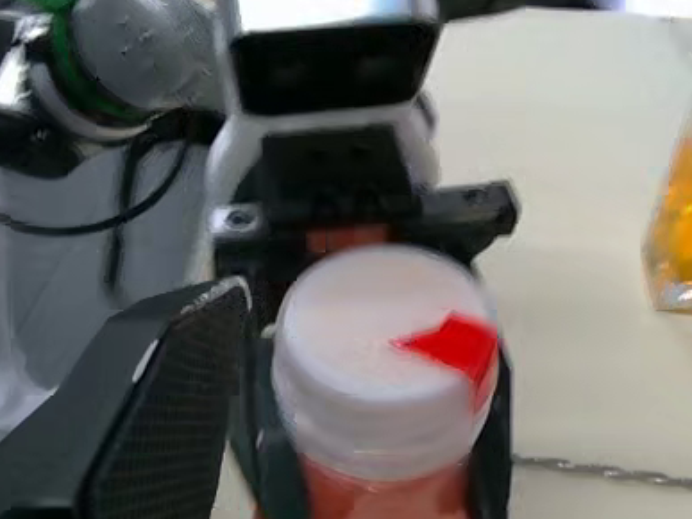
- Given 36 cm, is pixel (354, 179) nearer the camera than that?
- yes
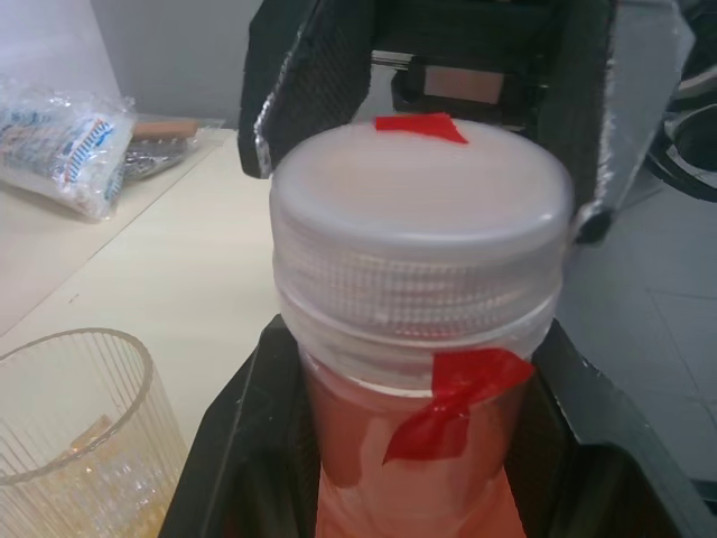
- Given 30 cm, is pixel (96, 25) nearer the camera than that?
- no
